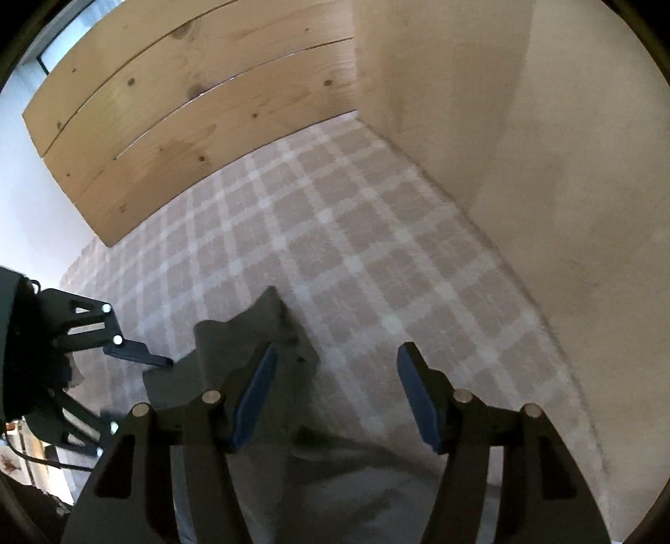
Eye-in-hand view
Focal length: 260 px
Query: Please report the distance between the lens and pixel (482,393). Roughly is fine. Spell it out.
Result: twenty-five centimetres
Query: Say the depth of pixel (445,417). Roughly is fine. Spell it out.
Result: seven centimetres
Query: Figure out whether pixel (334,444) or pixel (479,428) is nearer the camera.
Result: pixel (479,428)
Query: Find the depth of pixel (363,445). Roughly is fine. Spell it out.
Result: twenty-six centimetres
